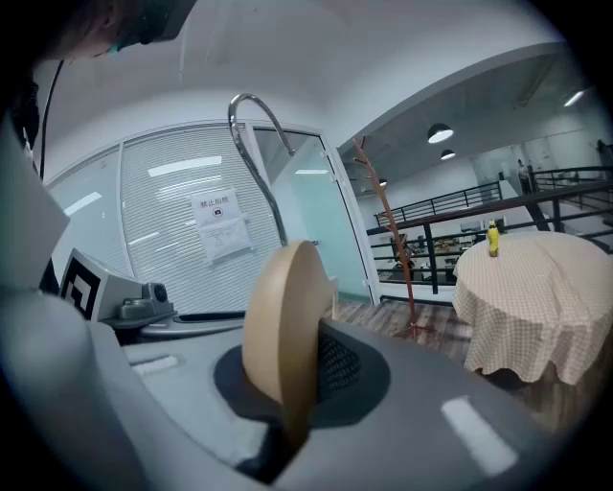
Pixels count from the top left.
What depth would a depth sensor at the camera report for the coat rack at [395, 230]? Give it in m. Answer in JSON.
=> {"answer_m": 0.90}
Which object has the greater depth, pixel [389, 306] or pixel [350, 291]? Answer in JSON.
=> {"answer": "pixel [350, 291]"}
Out of pixel [194, 205] and pixel [339, 205], which is closer in? Answer in JSON.
=> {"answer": "pixel [194, 205]"}
Find the depth of pixel [411, 198]. Give it in m. Answer in JSON.
=> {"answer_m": 5.97}
How far is pixel [204, 142] from me, looking through this camera? Give it in m. Answer in JSON.
=> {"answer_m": 0.89}
Looking at this photo, what's the depth of pixel [392, 184]? Give it in m. Answer in JSON.
=> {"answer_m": 6.44}
What distance is there between pixel [204, 142] and pixel [392, 184]? Give it in m. Answer in JSON.
=> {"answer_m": 7.91}
